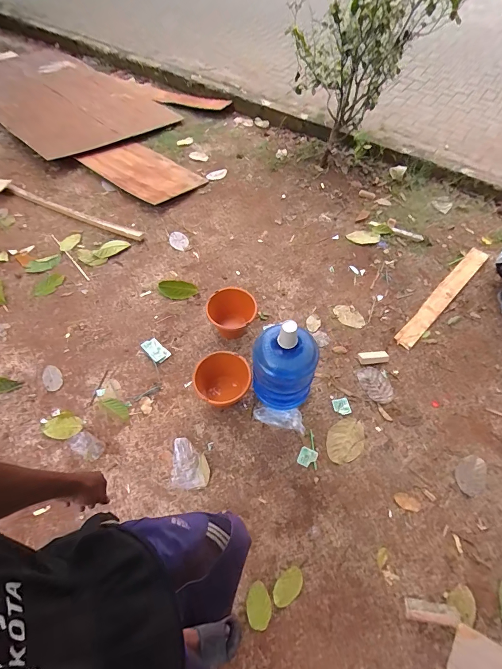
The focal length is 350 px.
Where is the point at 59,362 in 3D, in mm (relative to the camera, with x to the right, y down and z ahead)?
(-932, 137, 1682)

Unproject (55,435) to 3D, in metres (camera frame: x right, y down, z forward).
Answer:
(-0.845, 0.436, 1.495)

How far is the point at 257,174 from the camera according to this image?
2417mm

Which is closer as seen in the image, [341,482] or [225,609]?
[225,609]

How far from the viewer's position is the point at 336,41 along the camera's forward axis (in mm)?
2035

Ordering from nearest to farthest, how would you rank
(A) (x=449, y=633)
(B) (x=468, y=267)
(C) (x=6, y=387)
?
(A) (x=449, y=633)
(C) (x=6, y=387)
(B) (x=468, y=267)

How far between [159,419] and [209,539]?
2.916 ft

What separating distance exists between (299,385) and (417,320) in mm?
850

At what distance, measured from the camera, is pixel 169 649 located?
45.9 centimetres

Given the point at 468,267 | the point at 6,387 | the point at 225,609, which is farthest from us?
the point at 468,267

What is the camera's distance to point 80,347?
1710 mm

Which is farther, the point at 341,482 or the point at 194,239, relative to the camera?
the point at 194,239

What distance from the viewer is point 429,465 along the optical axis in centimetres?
138.8

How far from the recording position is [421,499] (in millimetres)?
1319

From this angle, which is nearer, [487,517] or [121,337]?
[487,517]

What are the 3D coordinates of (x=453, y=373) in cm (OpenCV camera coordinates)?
(93.4, 18.1, 159.7)

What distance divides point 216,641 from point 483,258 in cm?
219.1

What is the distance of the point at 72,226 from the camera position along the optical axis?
211.6cm

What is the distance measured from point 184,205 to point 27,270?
981mm

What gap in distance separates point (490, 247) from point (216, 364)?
1.734m

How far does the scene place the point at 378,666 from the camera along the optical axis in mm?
1085

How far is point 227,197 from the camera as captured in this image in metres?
2.290

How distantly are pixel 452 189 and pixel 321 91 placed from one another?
111.6 centimetres
